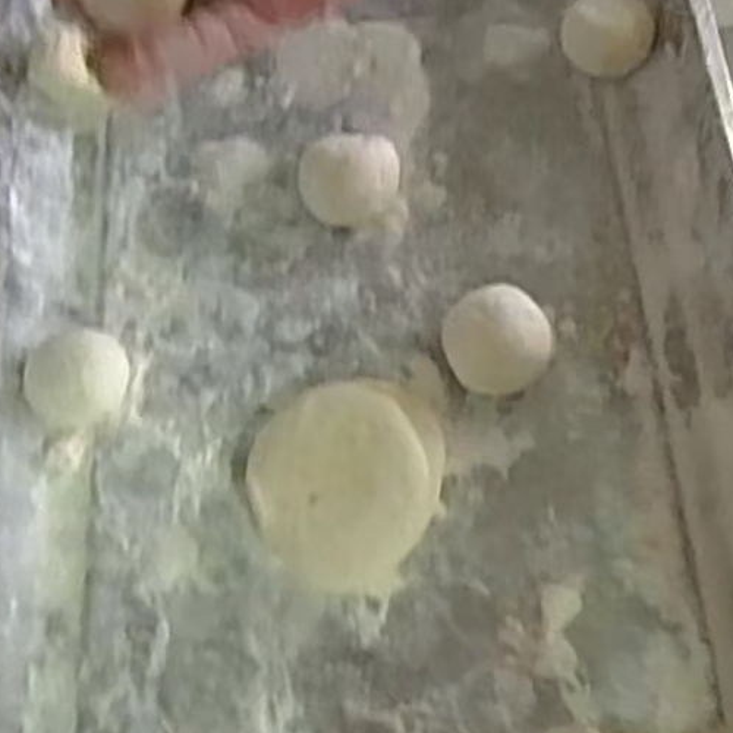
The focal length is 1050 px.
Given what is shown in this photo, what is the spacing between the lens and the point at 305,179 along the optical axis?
57.7 cm

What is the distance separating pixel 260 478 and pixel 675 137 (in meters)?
0.286

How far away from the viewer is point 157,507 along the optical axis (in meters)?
0.517

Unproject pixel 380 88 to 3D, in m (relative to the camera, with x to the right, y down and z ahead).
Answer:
(0.009, -0.157, 0.605)

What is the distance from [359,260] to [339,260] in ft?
0.036

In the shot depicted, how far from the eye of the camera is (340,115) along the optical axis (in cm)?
59.8

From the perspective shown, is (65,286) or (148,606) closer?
(148,606)

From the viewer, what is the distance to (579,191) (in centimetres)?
56.4

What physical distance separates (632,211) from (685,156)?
39 mm

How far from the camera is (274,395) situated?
53.0 cm

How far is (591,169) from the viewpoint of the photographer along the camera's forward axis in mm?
569

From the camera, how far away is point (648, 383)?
50.1cm

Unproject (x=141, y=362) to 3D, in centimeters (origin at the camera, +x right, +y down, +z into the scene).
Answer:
(-11.4, -0.1, 54.5)

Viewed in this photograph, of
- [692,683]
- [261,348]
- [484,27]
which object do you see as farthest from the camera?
[484,27]

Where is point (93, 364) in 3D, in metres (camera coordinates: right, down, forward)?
(-0.136, 0.000, 0.538)

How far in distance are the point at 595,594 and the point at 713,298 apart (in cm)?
15.9

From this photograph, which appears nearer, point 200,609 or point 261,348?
point 200,609

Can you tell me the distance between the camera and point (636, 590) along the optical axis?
455 mm

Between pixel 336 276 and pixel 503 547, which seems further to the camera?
pixel 336 276

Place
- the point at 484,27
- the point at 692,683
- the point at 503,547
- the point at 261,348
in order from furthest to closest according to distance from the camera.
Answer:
1. the point at 484,27
2. the point at 261,348
3. the point at 503,547
4. the point at 692,683

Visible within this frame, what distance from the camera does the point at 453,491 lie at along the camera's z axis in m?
0.490

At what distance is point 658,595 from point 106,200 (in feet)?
1.208

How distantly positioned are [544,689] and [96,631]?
0.204 meters
